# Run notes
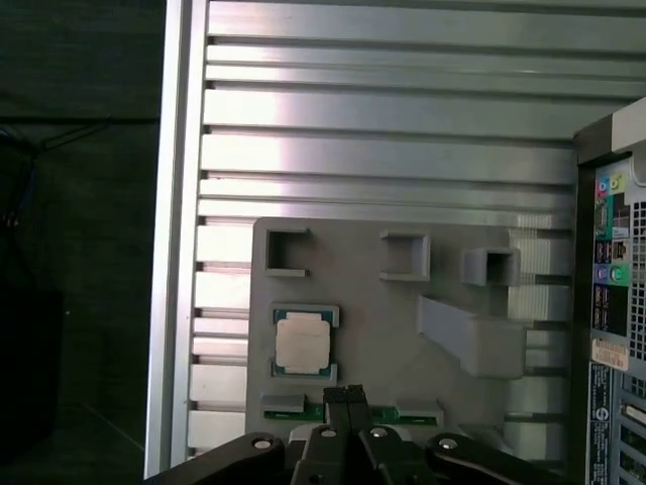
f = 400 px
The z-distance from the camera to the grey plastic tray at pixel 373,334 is 13.3 inches.
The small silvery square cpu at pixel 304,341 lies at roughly 12.7 inches from the camera.
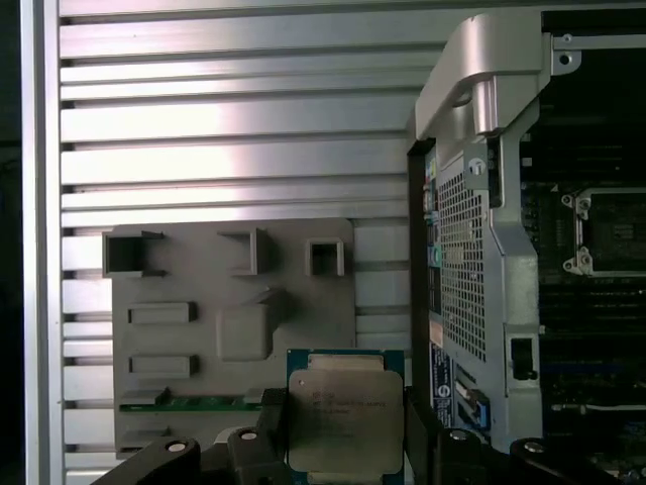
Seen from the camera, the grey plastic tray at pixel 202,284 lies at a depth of 14.1 inches.
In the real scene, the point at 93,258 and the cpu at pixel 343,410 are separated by 12.4 inches, point to point.
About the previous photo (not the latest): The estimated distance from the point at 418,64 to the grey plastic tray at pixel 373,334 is 9.4 inches.
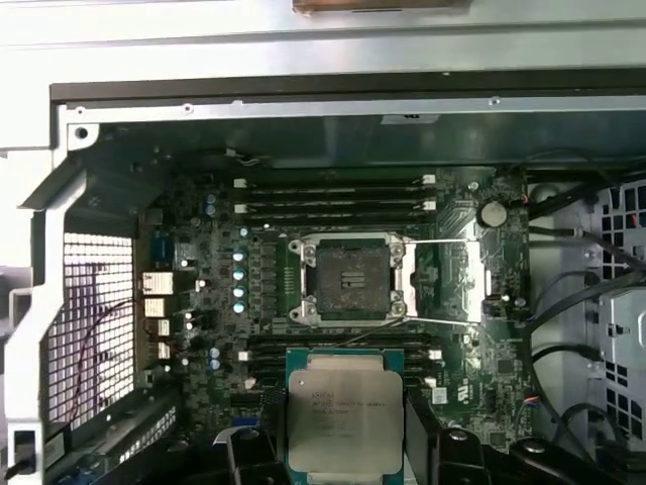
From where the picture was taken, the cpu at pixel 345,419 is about 5.8 inches away.
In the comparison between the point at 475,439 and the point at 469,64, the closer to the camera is the point at 475,439.
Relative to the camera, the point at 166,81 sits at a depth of 7.1 inches.
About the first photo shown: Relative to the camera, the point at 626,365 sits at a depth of 11.2 inches.
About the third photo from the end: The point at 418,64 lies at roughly 13.7 inches from the camera.
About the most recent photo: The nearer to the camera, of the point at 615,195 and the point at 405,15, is the point at 405,15.
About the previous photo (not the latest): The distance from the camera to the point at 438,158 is 11.9 inches.
